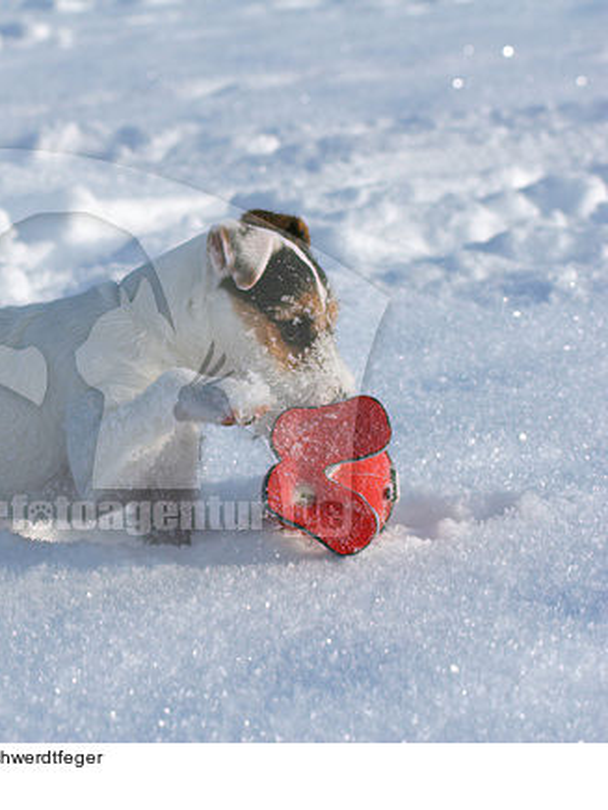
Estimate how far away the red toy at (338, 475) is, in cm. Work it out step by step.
Endpoints: (346, 399), (345, 556)
True size: about 9.0 cm
Size in pixels = sqrt((346 - 345)^2 + (556 - 399)^2) = 157 px
Focal length: about 5180 px
Distance from the camera = focal length * true size / size in pixels = 5180 * 9.0 / 157 = 296.9 cm
